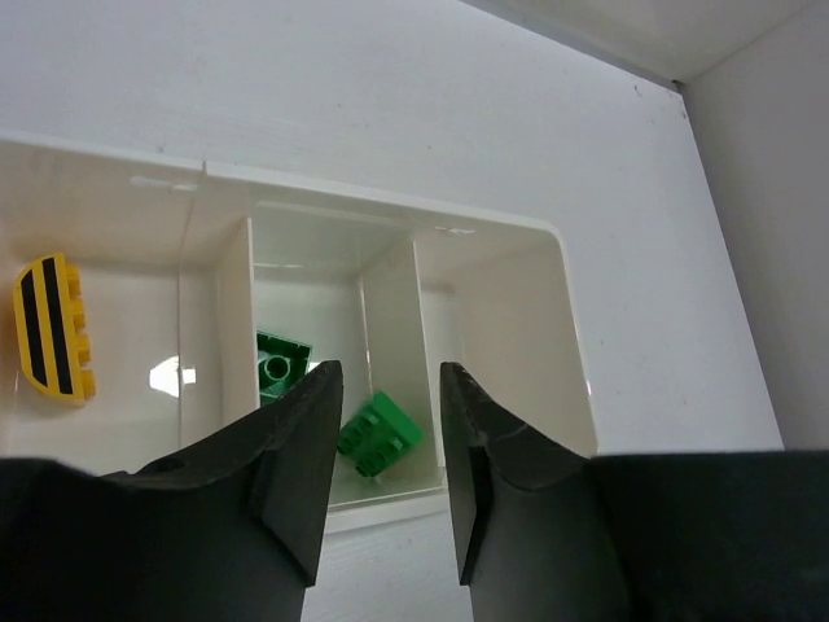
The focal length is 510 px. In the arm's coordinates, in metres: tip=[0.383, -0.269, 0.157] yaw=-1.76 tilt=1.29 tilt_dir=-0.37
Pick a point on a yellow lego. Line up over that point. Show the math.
Yellow lego: pixel (49, 316)
Going straight down, the gripper lands at: (262, 431)
Error right in the image ≈ -0.100 m
Error up in the image ≈ 0.036 m
Image right, in the arm's axes = (cos(yaw), sin(yaw)) = (cos(-1.76), sin(-1.76)) = (-0.188, -0.982)
Image up, in the arm's axes = (-sin(yaw), cos(yaw)) = (0.982, -0.188)
Move = error right × image right + error up × image up = -0.100 × (-0.188, -0.982) + 0.036 × (0.982, -0.188) = (0.054, 0.091) m
Target = tip + move = (0.383, -0.269) + (0.054, 0.091) = (0.437, -0.178) m
Distance to move = √(0.054² + 0.091²) = 0.106 m
Already lined up (within 0.02 m)? 0.106 ≥ 0.02, so no
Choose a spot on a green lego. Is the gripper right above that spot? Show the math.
Green lego: pixel (381, 433)
Going straight down, the gripper lands at: (262, 431)
Error right in the image ≈ 0.049 m
Error up in the image ≈ -0.003 m
Image right, in the arm's axes = (cos(yaw), sin(yaw)) = (cos(-1.76), sin(-1.76)) = (-0.188, -0.982)
Image up, in the arm's axes = (-sin(yaw), cos(yaw)) = (0.982, -0.188)
Move = error right × image right + error up × image up = 0.049 × (-0.188, -0.982) + (-0.003) × (0.982, -0.188) = (-0.012, -0.048) m
Target = tip + move = (0.383, -0.269) + (-0.012, -0.048) = (0.371, -0.317) m
Distance to move = √((-0.012)² + (-0.048)²) = 0.049 m
Lined up (within 0.02 m)? 0.049 ≥ 0.02, so no
